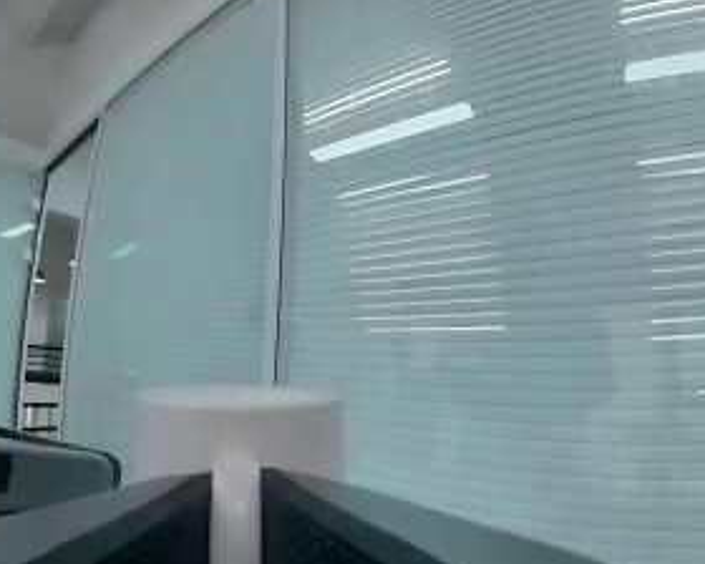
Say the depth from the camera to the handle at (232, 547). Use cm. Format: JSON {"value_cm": 9.0}
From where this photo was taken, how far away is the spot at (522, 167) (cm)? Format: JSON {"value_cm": 62.4}
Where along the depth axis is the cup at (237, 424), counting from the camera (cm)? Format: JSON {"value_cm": 10.7}
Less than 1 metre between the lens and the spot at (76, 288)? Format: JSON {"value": false}
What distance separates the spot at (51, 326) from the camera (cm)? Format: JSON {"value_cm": 214.4}
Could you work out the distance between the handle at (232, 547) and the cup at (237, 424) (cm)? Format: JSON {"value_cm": 3.7}
